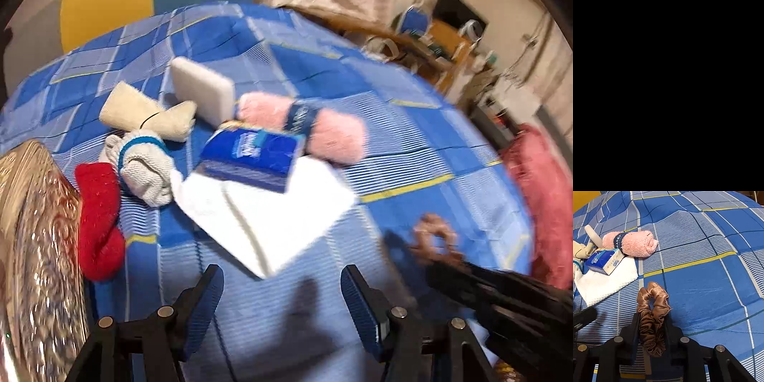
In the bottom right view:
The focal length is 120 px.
**Question:** how much farther is the point at x=746, y=252 compared to the point at x=644, y=301
**Answer:** Roughly 51 millimeters

**Question:** distance camera the brown scrunchie at x=653, y=304
**Answer:** Roughly 119 millimeters

**Question:** Farther one, the point at x=617, y=339 or the point at x=586, y=259?
**Answer:** The point at x=586, y=259

